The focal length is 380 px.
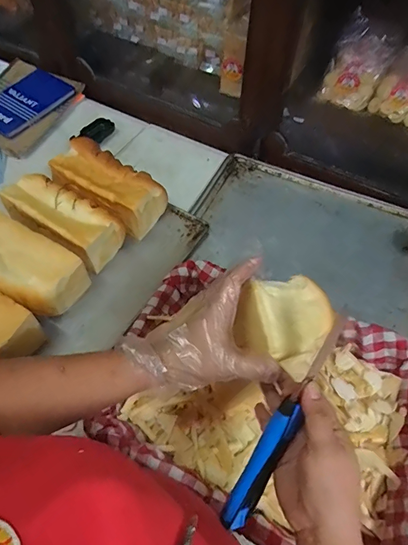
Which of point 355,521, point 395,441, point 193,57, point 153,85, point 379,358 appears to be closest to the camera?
point 355,521

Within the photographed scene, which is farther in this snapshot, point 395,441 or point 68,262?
point 68,262

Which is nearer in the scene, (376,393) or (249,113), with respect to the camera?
(376,393)

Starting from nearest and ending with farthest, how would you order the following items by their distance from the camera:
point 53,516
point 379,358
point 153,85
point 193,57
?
point 53,516
point 379,358
point 193,57
point 153,85

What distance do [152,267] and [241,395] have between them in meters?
0.282

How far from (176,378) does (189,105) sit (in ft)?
2.740

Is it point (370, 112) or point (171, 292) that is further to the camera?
point (370, 112)

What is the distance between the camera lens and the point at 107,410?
486 mm

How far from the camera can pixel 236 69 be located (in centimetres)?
75.8

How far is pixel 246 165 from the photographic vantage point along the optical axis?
83.0 centimetres

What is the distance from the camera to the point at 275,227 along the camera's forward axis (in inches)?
30.15

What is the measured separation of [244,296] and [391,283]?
0.397 metres

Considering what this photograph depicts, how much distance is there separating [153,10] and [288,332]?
0.797 metres

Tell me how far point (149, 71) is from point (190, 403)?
0.835 meters

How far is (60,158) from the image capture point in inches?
28.29

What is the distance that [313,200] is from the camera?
31.00 inches

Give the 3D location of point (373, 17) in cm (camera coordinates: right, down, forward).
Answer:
(35.2, -53.0, 79.6)

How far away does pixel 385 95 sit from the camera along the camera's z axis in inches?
30.38

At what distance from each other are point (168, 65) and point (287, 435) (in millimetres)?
941

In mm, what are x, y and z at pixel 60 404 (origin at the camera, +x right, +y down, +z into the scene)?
(-128, 118, 342)

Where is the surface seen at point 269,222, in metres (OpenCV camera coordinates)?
(0.132, -0.102, 0.773)

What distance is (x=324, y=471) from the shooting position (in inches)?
12.10

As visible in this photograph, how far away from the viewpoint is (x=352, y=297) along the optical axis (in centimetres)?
68.1
